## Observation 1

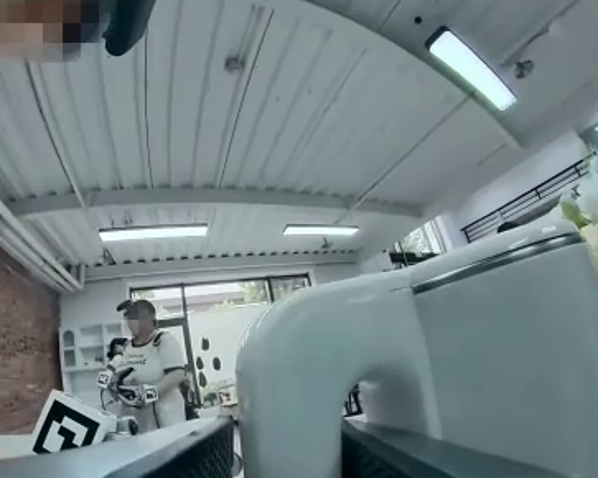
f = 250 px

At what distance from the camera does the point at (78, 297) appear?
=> About 3.07 m
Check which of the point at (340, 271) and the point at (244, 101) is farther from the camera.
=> The point at (340, 271)
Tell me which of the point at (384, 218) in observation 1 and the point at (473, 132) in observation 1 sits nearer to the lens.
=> The point at (473, 132) in observation 1
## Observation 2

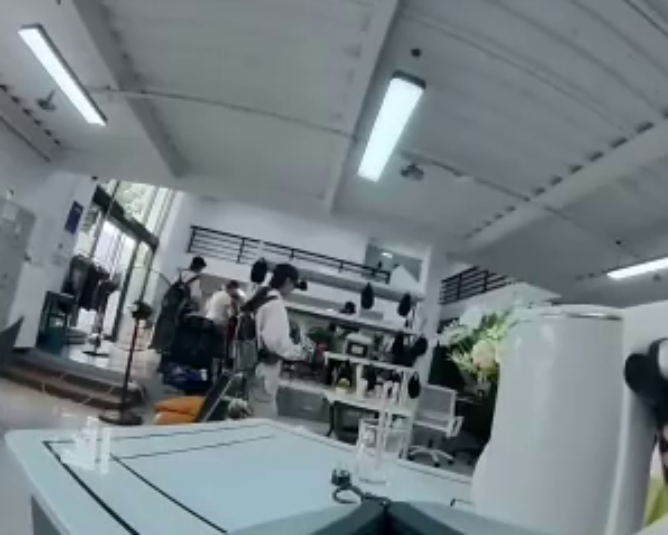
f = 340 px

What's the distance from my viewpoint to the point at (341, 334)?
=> About 3.56 m
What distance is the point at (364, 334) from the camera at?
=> About 3.65 m
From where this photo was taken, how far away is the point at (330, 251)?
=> About 5.22 m
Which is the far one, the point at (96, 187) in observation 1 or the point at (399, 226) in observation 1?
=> The point at (399, 226) in observation 1
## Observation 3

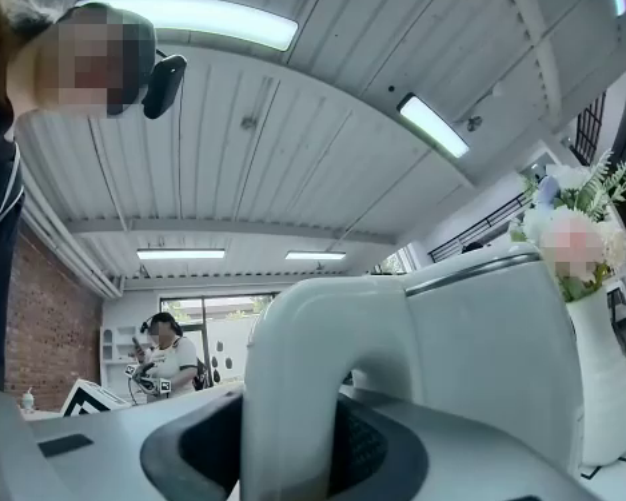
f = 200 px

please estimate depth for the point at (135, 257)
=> About 2.64 m
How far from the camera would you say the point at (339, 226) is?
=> About 3.55 m
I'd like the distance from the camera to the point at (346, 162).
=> About 2.36 m
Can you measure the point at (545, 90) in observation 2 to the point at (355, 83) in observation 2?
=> About 1.26 m
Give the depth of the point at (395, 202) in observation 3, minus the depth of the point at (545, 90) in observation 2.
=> 1.35 m
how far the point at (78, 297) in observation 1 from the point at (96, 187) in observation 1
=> About 2.27 m
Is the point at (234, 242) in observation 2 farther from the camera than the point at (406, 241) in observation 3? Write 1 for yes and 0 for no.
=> 1
